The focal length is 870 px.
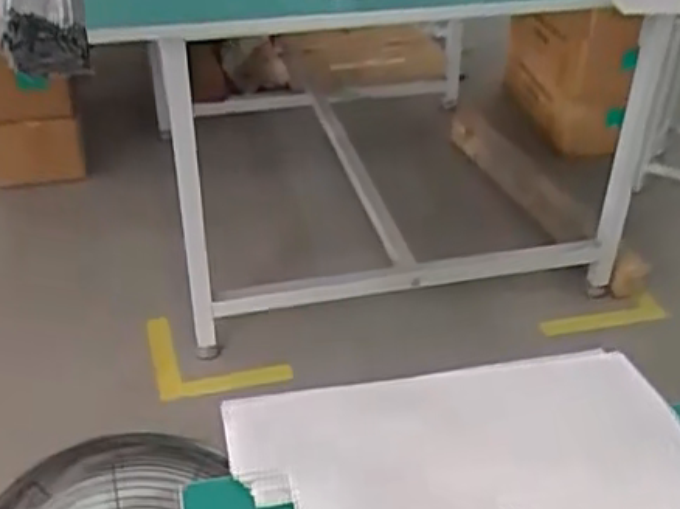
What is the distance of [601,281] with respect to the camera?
6.247 ft

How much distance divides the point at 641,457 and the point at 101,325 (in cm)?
160.7

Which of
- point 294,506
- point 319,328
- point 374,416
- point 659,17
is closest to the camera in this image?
point 294,506

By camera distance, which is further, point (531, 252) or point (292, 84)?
point (292, 84)

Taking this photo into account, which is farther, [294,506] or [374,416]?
[374,416]

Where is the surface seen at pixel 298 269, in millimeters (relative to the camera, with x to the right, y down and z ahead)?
(-85, 33, 1801)

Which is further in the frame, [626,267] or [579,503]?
[626,267]

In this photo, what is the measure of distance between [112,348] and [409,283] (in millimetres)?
699

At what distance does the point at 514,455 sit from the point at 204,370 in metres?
1.235

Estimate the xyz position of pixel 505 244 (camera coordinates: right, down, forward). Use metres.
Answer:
(0.356, -0.019, 1.888)

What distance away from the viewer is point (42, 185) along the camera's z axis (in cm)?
220.6

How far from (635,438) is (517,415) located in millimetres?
89

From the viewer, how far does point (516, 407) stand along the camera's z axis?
2.202 ft

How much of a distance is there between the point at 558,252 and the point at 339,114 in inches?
36.44

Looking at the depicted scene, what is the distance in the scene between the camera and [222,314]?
177.9 centimetres

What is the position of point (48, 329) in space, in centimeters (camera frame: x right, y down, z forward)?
(-70.0, 18.3, 209.2)

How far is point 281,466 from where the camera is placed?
62.2 cm

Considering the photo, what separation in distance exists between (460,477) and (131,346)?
1.458 metres

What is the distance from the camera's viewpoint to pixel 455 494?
23.65 inches

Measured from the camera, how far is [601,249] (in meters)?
1.904

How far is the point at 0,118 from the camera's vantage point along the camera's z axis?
235.9 centimetres

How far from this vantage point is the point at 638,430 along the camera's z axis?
654 millimetres

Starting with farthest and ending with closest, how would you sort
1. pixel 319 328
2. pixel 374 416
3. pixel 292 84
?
pixel 292 84 > pixel 319 328 > pixel 374 416
